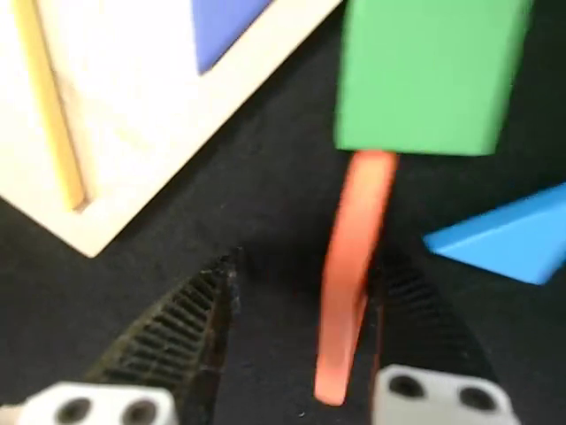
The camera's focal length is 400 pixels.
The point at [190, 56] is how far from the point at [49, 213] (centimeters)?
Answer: 5.9 cm
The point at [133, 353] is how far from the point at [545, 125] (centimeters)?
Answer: 11.3 cm
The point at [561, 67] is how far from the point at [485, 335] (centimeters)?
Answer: 8.6 cm
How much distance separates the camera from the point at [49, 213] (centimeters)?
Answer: 11.1 cm
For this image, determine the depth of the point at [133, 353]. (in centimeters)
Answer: 8.5 cm
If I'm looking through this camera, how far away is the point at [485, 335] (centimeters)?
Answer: 13.6 cm
